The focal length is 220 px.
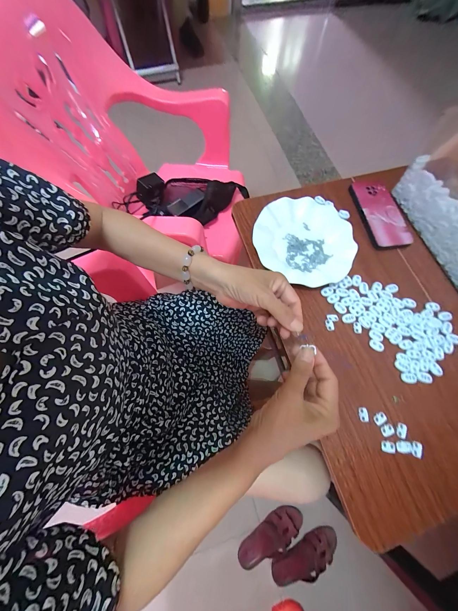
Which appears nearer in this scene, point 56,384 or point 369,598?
point 56,384

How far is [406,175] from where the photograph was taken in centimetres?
43.5

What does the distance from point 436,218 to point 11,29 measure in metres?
0.879

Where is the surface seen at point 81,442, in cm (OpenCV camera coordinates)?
(-13.6, 12.6, 19.9)

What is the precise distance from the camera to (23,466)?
0.154 metres

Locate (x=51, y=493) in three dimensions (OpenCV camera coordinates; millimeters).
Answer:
(-153, 163, 186)

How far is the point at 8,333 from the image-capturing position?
0.173m

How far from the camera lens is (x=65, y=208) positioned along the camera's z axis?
26.8cm

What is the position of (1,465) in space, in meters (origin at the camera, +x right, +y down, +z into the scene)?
(-0.158, 0.111, 0.150)

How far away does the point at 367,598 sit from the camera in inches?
24.48

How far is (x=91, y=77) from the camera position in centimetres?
53.2

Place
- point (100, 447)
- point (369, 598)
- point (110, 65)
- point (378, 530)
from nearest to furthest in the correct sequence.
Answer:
point (100, 447)
point (378, 530)
point (110, 65)
point (369, 598)

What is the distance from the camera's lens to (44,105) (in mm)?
467

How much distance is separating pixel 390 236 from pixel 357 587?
998 millimetres

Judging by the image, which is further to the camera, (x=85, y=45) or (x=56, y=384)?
(x=85, y=45)

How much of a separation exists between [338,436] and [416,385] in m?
0.153

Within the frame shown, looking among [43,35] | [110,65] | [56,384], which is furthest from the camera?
[110,65]

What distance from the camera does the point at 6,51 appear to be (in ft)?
1.338

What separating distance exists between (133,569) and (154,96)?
0.963 metres

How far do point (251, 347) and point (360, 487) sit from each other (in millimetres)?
365

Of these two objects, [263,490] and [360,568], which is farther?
[360,568]

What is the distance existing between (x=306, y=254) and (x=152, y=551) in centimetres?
45.8

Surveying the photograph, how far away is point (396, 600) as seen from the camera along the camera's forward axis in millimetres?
602
